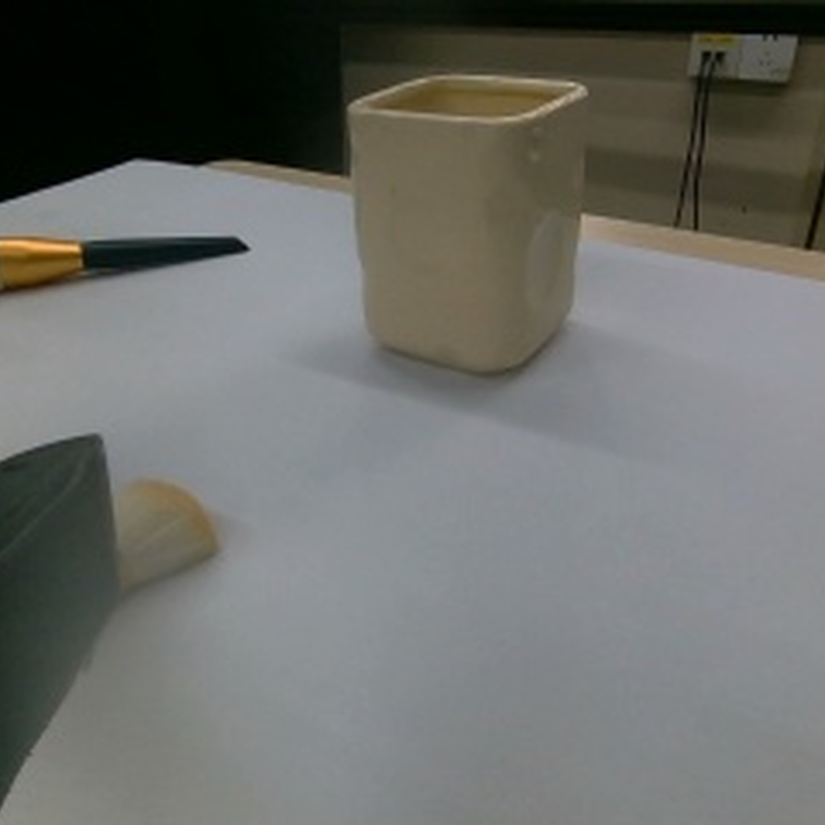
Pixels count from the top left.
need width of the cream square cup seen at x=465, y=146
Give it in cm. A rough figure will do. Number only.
10
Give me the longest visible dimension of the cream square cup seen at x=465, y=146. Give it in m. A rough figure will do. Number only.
0.13
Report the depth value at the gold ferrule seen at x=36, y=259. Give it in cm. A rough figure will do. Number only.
43
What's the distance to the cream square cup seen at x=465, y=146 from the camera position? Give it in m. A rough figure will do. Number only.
0.27
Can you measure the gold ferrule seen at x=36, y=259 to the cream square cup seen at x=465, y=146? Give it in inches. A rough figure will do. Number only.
11
